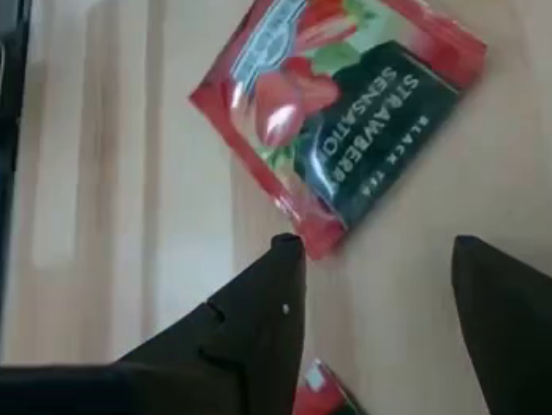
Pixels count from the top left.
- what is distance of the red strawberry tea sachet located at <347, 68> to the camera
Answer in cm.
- Approximately 13.1 centimeters
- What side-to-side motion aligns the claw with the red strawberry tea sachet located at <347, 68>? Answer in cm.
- Left by 0.7 centimeters
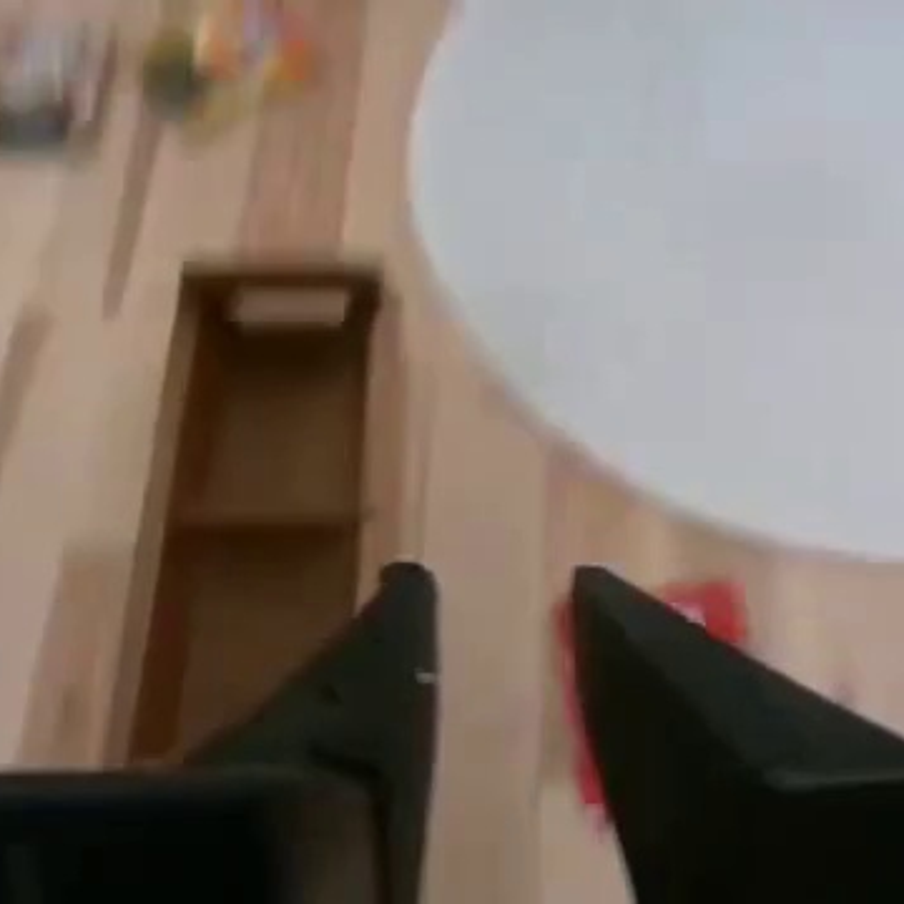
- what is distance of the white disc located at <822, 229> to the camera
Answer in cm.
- Approximately 33.9 centimeters
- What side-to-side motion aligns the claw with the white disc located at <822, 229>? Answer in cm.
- Right by 15.4 centimeters
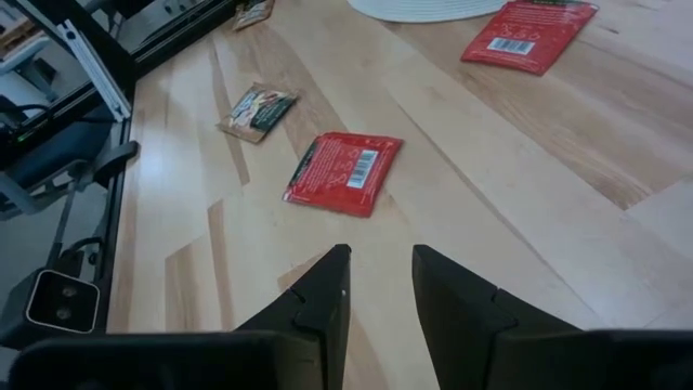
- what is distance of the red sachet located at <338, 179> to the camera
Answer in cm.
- Approximately 24.3 centimeters
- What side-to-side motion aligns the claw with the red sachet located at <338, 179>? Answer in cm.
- Left by 1.7 centimeters
